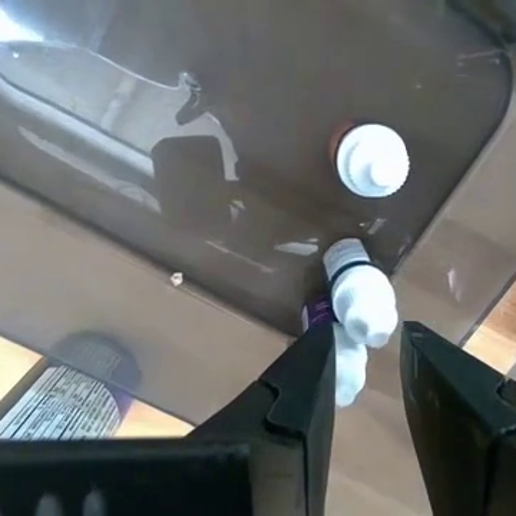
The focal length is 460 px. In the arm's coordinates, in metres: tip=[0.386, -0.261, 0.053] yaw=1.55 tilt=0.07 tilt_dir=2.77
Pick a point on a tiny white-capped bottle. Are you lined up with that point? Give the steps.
Tiny white-capped bottle: pixel (363, 293)
Going straight down, the gripper lands at: (371, 337)
Gap right in the image ≈ -0.002 m
Gap up in the image ≈ 0.008 m
Image right, in the arm's axes = (cos(yaw), sin(yaw)) = (cos(1.55), sin(1.55)) = (0.021, 1.000)
Image up, in the arm's axes = (-sin(yaw), cos(yaw)) = (-1.000, 0.021)
Move = gap right × image right + gap up × image up = -0.002 × (0.021, 1.000) + 0.008 × (-1.000, 0.021) = (-0.008, -0.002) m
Target = tip + move = (0.386, -0.261) + (-0.008, -0.002) = (0.378, -0.263) m
Distance to move = √((-0.008)² + (-0.002)²) = 0.008 m
Lined up (within 0.02 m)? 0.008 < 0.02, so yes
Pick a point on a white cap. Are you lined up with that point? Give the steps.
White cap: pixel (371, 155)
Going straight down, the gripper lands at: (371, 337)
Gap right in the image ≈ -0.001 m
Gap up in the image ≈ 0.042 m
Image right, in the arm's axes = (cos(yaw), sin(yaw)) = (cos(1.55), sin(1.55)) = (0.021, 1.000)
Image up, in the arm's axes = (-sin(yaw), cos(yaw)) = (-1.000, 0.021)
Move = gap right × image right + gap up × image up = -0.001 × (0.021, 1.000) + 0.042 × (-1.000, 0.021) = (-0.042, 0.000) m
Target = tip + move = (0.386, -0.261) + (-0.042, 0.000) = (0.344, -0.261) m
Distance to move = √((-0.042)² + 0.000²) = 0.042 m
Lined up (within 0.02 m)? 0.042 ≥ 0.02, so no
